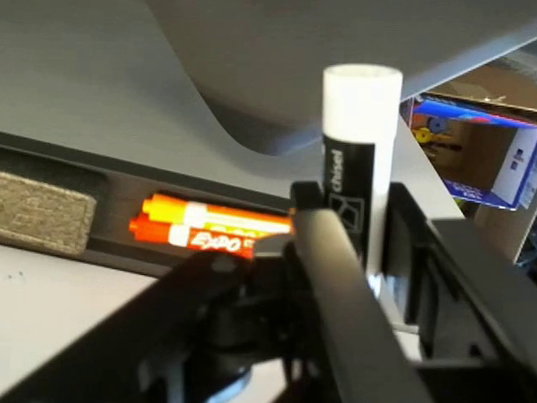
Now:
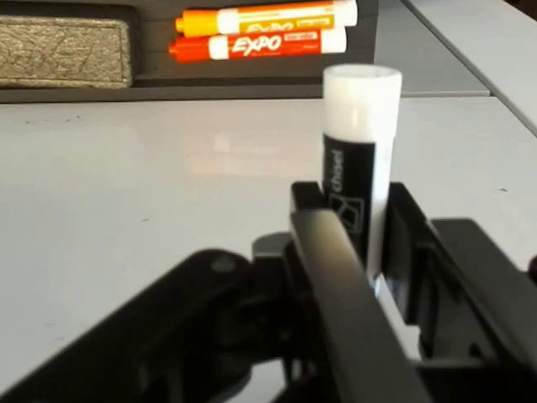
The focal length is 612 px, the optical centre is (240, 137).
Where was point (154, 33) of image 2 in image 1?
[119, 207]
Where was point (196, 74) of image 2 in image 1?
[151, 248]
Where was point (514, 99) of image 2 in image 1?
hidden
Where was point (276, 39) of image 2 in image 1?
[235, 242]
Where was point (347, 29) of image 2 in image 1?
hidden
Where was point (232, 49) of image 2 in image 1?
[191, 240]
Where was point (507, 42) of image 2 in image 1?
hidden
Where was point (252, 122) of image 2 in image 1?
hidden
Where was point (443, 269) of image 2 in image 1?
on the gripper
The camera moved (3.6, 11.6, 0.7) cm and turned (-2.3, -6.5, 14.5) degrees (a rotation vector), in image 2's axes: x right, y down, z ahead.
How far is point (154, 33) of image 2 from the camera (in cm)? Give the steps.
In image 1: (119, 207)
Lens distortion: small
Corrected for the turn = (119, 207) rotated by (2.3, 6.5, -14.5) degrees = (207, 200)
Disparity in y = 200 − 33 = 167 px
Pixels from centre = 200 − 137 = 63 px
Depth = (focal length × move down − pixels from centre × move ahead) / disparity = (612 × 11.6 − 63 × 0.7) / 167 = (7099.2 − 44.1) / 167 = 7055.1 / 167 = 42.2 cm
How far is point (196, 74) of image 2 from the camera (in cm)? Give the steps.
In image 1: (151, 248)
Lens distortion: small
Corrected for the turn = (151, 248) rotated by (2.3, 6.5, -14.5) degrees = (248, 232)
Disparity in y = 232 − 74 = 158 px
Pixels from centre = 232 − 137 = 95 px
Depth = (focal length × move down − pixels from centre × move ahead) / disparity = (612 × 11.6 − 95 × 0.7) / 158 = (7099.2 − 66.5) / 158 = 7032.7 / 158 = 44.5 cm
